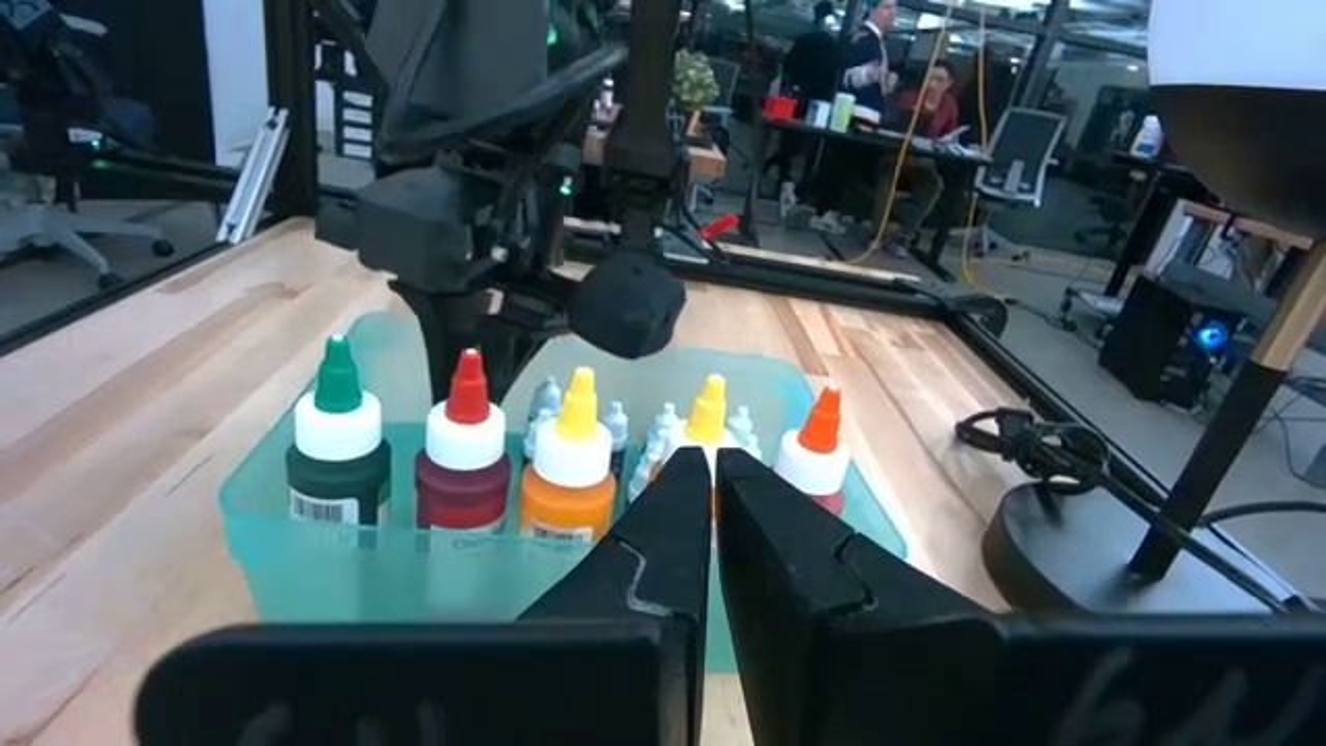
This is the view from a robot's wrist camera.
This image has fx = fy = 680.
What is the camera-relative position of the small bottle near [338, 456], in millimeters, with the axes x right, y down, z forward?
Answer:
-104, 27, 216
